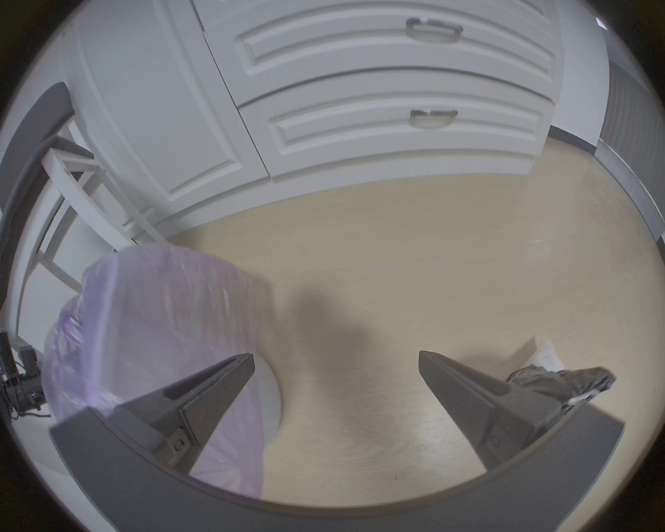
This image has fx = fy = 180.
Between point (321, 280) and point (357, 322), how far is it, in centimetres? My estimate is 9.9 cm.
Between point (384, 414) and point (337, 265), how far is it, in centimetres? My estimate is 24.8 cm.
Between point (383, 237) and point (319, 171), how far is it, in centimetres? My estimate is 23.7 cm.
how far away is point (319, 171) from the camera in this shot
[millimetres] The camera is 418 mm from point (319, 171).
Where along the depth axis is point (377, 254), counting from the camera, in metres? 0.323 m, roughly.
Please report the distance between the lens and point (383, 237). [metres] Estimated at 0.341 m.
